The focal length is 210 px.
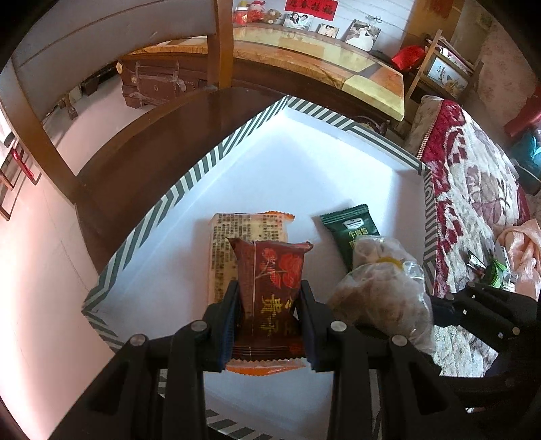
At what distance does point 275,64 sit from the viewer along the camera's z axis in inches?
16.26

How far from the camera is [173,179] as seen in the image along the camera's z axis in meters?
0.198

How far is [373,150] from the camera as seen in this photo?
239 millimetres

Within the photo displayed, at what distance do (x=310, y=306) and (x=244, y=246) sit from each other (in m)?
0.045

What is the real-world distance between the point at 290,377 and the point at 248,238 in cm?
10.6

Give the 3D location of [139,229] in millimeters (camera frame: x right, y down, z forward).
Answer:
(-91, -3, 128)

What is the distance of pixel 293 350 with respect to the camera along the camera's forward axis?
3.44 inches

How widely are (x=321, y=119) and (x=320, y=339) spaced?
0.874 ft

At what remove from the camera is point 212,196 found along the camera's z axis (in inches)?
7.20

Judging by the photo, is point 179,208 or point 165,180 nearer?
point 179,208

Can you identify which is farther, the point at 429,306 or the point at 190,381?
the point at 429,306

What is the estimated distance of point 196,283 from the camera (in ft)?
0.480

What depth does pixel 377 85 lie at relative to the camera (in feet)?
1.380

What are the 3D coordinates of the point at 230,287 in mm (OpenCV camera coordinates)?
(-19, 27, 102)

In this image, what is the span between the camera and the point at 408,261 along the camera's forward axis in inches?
4.25

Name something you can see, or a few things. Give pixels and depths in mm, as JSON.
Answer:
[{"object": "dark wooden chair seat", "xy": [152, 142], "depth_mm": 222}, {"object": "green biscuit packet", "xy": [350, 230], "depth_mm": 172}, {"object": "dark red snack packet", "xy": [271, 288], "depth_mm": 94}, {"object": "tan cracker packet", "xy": [223, 254], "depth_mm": 140}, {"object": "wooden table", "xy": [321, 58], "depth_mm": 461}]

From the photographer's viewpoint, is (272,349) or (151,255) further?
(151,255)

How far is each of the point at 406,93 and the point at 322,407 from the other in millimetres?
1528
